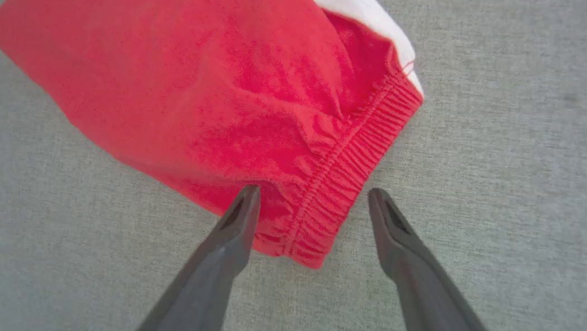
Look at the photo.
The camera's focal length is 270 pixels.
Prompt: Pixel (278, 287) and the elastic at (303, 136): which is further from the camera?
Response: It's pixel (278, 287).

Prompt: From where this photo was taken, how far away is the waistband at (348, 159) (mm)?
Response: About 117 millimetres from the camera.

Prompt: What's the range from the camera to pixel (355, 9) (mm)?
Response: Estimated at 128 millimetres.

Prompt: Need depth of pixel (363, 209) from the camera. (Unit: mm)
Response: I'd estimate 134 millimetres.

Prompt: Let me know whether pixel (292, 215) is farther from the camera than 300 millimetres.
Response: nope

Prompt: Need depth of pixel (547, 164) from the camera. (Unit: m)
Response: Around 0.117 metres.

